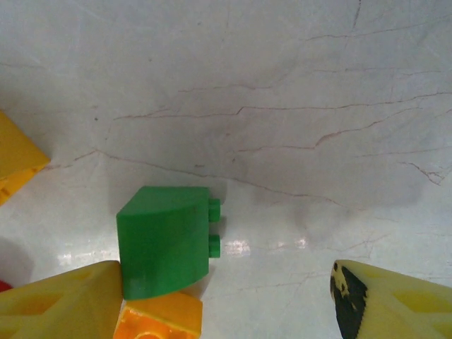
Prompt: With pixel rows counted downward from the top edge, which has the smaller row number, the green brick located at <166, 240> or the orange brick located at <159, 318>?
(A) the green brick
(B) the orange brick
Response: A

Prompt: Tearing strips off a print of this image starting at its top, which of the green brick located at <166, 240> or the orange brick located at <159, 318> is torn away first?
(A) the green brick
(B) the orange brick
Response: A

